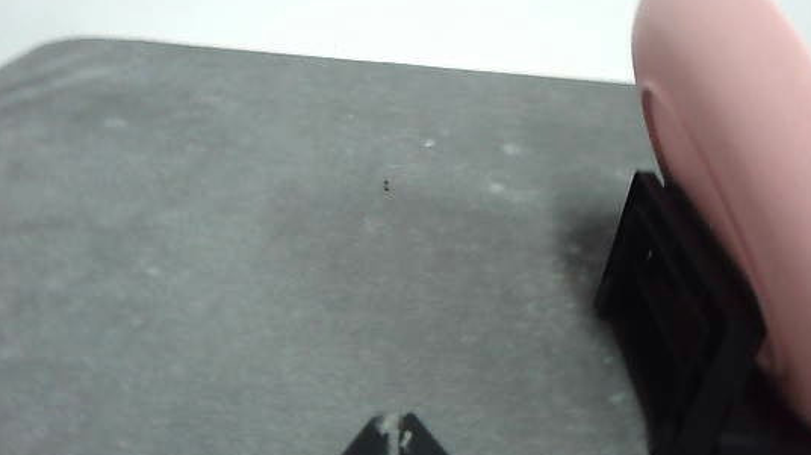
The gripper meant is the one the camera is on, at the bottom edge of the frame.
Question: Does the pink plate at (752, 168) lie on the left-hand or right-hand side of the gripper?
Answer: right

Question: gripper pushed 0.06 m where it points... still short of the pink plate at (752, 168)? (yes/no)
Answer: yes

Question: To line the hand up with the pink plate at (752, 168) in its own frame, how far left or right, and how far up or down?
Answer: 0.100 m to the right, 0.030 m up

